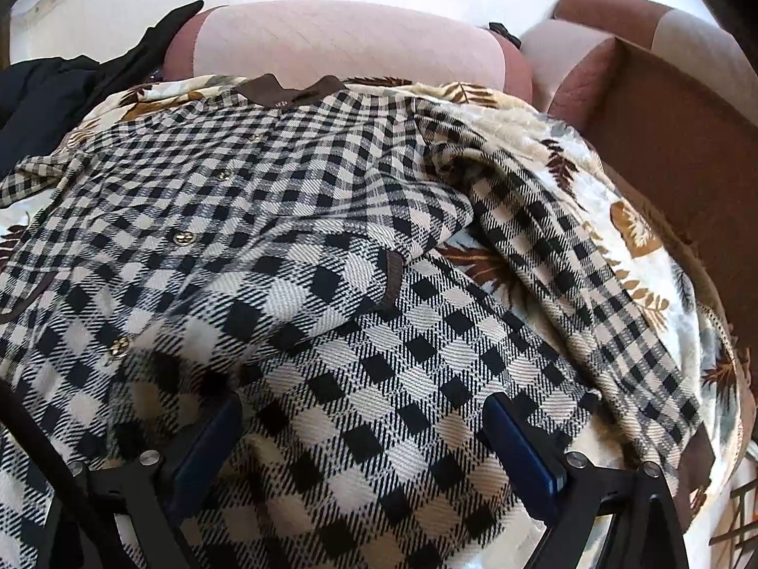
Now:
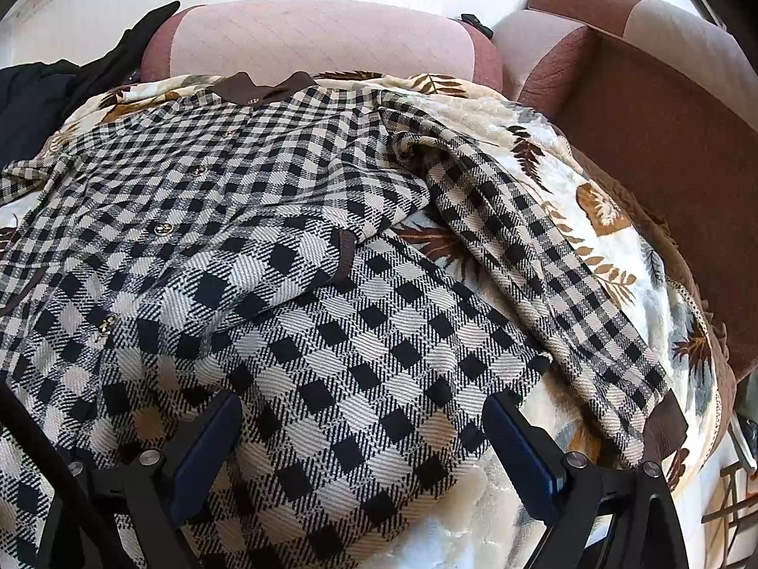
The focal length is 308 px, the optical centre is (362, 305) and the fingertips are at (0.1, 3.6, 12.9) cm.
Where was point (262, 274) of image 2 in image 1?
[302, 303]
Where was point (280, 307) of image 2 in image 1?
[318, 337]
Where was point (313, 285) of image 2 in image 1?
[357, 313]
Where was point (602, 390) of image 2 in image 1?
[644, 426]
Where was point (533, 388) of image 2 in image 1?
[583, 429]
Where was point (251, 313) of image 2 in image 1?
[286, 345]
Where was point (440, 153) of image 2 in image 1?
[485, 167]
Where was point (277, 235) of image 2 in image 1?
[319, 256]
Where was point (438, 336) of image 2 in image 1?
[490, 372]
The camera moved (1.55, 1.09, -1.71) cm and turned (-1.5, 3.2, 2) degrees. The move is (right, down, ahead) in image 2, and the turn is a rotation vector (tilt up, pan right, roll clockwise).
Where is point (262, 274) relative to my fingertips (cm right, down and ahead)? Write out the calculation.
Same point in image 1: (302, 303)
Lens distortion: too large to triangulate
Estimated depth ~ 13.5 cm
Right of the camera = (x - centre x) * depth / focal length = (262 - 362) * 13.5 / 308 = -4.4 cm
Down from the camera = (y - centre y) * depth / focal length = (274 - 305) * 13.5 / 308 = -1.4 cm
Offset = (right, down, depth) - fingertips = (-4.4, -1.4, 13.5) - (0.1, 3.6, 12.9) = (-4.5, -5.0, 0.6) cm
Is that point where the fingertips would close? no
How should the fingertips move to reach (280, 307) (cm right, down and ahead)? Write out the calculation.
Same point in image 1: (318, 337)
Lens distortion: small
Corrected for the turn = (318, 337) rotated by (1.5, -3.2, -2) degrees = (301, 331)
Shift in y = 331 - 307 = 24 px
Pixels from centre = 331 - 305 = 26 px
Depth = (focal length * move down - pixels from centre * move ahead) / shift = (308 * 1.09 - 26 * (-1.71)) / 24 = (335.72 - (-44.46)) / 24 = 380.18 / 24 = 15.8 cm
Right of the camera = (x - centre x) * depth / focal length = (280 - 362) * 15.8 / 308 = -4.2 cm
Down from the camera = (y - centre y) * depth / focal length = (307 - 305) * 15.8 / 308 = 0.1 cm
Offset = (right, down, depth) - fingertips = (-4.2, 0.1, 15.8) - (0.1, 3.6, 12.9) = (-4.3, -3.5, 2.9) cm
Is that point where the fingertips would close? no
